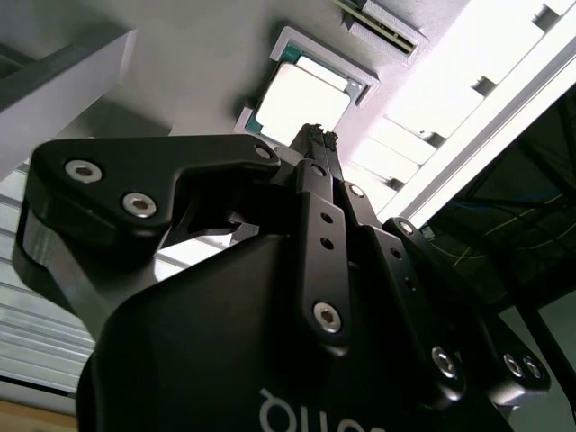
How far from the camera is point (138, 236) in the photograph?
7.0 cm

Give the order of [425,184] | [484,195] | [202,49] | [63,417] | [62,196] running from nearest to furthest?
1. [62,196]
2. [202,49]
3. [425,184]
4. [63,417]
5. [484,195]

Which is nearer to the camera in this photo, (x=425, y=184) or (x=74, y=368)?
(x=425, y=184)

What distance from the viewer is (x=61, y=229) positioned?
0.072 m

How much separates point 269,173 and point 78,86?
0.100m

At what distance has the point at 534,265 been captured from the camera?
144.4cm

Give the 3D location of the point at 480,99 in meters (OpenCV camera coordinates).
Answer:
(0.115, -0.068, 0.210)

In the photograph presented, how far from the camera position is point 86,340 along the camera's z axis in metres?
0.401

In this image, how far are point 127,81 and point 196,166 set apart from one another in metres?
0.142

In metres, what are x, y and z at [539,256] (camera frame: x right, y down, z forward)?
(1.013, 0.169, 1.410)

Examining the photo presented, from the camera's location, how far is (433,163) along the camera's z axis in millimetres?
238

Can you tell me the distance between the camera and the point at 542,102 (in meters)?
0.207

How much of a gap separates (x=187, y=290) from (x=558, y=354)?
4.224ft

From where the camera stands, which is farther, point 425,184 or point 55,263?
point 425,184

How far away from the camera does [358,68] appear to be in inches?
7.24

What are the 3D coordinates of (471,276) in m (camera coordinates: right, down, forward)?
(0.779, 0.261, 1.493)

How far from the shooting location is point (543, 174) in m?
1.128

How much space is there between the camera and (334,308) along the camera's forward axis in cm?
7.3

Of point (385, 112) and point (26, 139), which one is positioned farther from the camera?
point (385, 112)

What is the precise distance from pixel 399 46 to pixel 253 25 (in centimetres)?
7.4

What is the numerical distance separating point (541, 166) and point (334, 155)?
1.165 metres

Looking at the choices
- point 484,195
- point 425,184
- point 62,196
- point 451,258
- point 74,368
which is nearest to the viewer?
point 62,196

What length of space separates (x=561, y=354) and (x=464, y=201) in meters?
0.515
